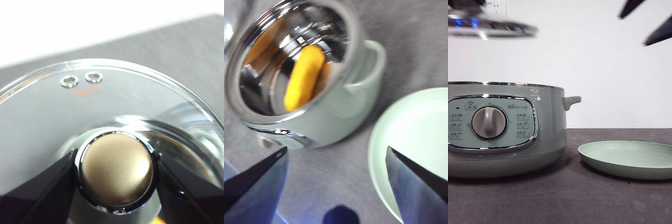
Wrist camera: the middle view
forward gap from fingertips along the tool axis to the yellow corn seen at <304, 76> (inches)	9.2
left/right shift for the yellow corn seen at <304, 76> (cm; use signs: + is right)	-5.6
